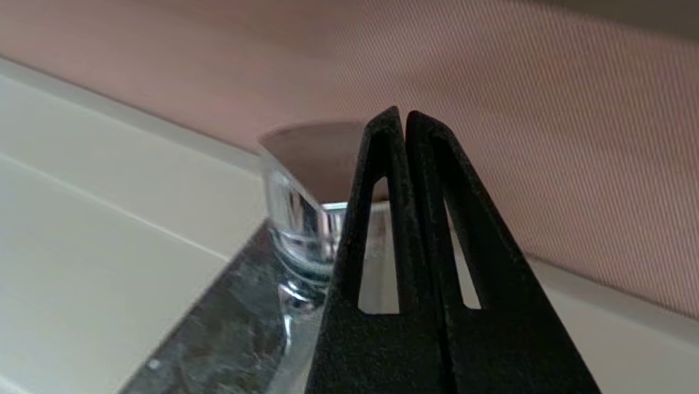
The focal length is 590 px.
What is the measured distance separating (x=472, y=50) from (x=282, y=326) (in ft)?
0.37

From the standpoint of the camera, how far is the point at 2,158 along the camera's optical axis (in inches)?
15.59

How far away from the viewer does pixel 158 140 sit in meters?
0.30

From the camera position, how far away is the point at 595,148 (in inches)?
7.99

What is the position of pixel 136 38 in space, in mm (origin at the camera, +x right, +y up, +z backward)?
(-102, 76, -279)

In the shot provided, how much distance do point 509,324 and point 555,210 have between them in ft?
0.53

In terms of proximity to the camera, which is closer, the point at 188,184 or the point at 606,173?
the point at 606,173

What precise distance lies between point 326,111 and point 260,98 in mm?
36

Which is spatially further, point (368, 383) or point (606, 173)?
point (606, 173)

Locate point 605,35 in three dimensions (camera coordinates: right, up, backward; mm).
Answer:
(80, 50, -177)

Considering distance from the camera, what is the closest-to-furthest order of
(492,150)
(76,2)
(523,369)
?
(523,369) < (492,150) < (76,2)

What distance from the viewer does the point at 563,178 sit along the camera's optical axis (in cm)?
21.7

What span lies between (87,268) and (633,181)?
0.935 feet

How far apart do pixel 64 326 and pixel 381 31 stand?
227 mm

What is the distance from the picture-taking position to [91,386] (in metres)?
0.29

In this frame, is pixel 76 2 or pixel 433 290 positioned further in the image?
pixel 76 2

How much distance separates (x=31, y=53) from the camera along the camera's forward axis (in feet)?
1.07

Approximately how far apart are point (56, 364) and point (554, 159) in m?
0.25

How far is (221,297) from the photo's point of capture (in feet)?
0.60

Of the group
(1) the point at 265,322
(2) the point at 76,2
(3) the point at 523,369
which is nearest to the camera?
(3) the point at 523,369

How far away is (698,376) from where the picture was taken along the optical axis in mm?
231

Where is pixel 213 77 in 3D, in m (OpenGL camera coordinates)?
(-0.063, 0.055, -0.270)

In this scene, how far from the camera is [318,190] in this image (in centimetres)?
16.4
